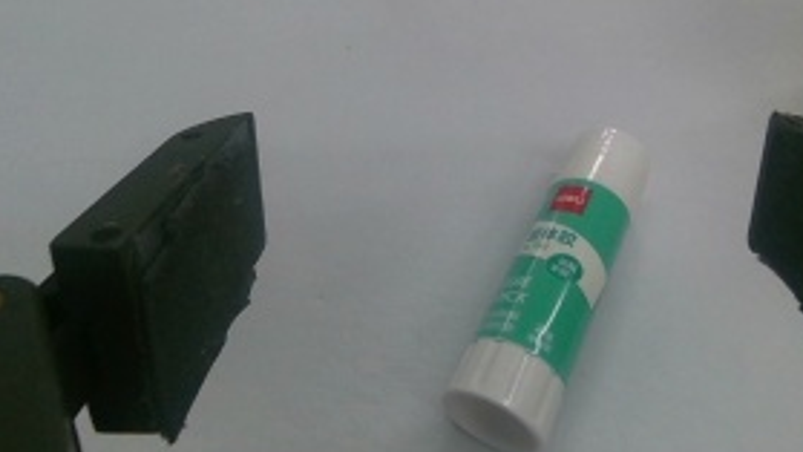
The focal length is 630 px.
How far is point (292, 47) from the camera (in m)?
0.232
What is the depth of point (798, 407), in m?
0.169
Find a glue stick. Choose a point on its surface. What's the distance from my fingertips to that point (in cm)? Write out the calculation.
Where the fingertips would meet: at (500, 173), depth ≈ 11.2 cm
Glue stick: at (548, 286), depth ≈ 15.4 cm
Ahead = object depth - fingertip depth = 15.4 - 11.2 = 4.2 cm
Right of the fingertips ≈ 1.6 cm
Down from the fingertips ≈ 3.0 cm
Straight-line distance = sqrt(ahead^2 + right^2 + down^2) = sqrt(4.2^2 + 1.6^2 + 3.0^2) = 5.4 cm
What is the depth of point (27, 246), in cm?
16.4
